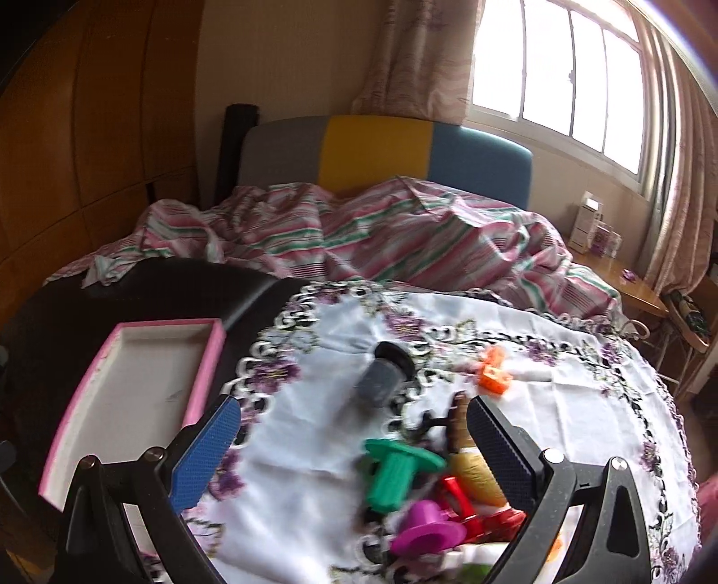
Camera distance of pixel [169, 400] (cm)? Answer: 25.6 cm
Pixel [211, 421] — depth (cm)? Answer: 8.5 cm
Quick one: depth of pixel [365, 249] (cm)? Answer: 66.4 cm
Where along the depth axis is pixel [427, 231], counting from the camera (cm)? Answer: 58.8 cm
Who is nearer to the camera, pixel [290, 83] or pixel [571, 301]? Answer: pixel [571, 301]
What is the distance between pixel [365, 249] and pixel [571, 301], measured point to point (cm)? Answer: 49.3 cm
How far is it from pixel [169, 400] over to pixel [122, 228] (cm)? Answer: 116.0 cm
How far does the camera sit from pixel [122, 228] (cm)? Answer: 88.7 cm
